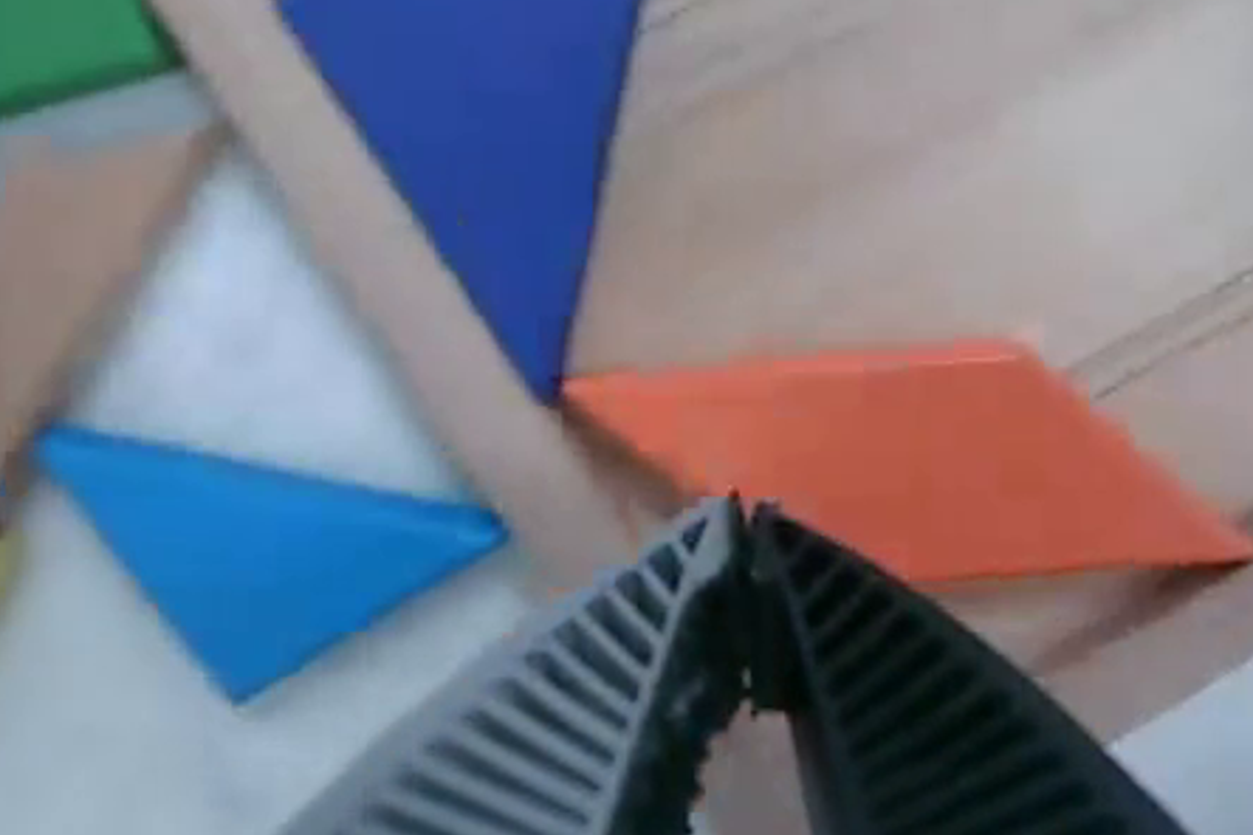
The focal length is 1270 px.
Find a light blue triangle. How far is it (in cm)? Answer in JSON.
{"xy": [255, 543], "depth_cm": 13.2}
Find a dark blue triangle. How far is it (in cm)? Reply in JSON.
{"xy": [495, 52], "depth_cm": 12.8}
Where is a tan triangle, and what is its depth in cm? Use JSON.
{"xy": [29, 263], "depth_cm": 12.8}
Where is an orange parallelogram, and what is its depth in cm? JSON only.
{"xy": [904, 458], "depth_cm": 13.4}
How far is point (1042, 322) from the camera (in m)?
0.139
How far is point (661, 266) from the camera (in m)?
0.137
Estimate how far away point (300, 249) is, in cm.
13.7
